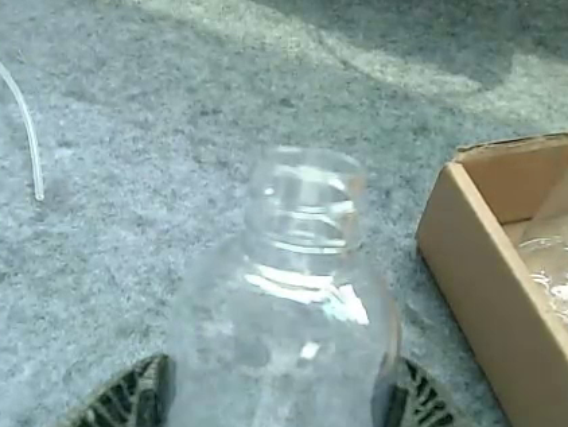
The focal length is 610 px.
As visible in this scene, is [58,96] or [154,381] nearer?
[154,381]

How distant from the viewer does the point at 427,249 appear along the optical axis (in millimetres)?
215

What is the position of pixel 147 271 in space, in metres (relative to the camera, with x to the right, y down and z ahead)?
(-0.047, 0.020, 0.205)

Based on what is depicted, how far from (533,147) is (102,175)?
0.504 ft

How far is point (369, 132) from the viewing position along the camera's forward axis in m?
0.263

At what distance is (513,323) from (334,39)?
0.579 ft

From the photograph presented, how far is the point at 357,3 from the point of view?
12.70 inches

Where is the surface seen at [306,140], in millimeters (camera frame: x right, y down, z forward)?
(9, -30, 256)

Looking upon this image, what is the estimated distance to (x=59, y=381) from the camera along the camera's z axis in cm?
17.7

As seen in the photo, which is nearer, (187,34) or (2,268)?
(2,268)

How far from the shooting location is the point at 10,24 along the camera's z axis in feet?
0.923

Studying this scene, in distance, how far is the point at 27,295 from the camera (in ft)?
0.635

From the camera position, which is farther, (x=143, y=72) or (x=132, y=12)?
(x=132, y=12)

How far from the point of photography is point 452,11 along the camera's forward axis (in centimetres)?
32.6

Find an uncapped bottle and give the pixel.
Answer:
(299, 297)

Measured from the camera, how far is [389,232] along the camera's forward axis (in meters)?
0.229

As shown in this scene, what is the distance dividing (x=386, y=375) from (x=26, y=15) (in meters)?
0.251

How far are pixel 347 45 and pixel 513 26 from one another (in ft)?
0.294
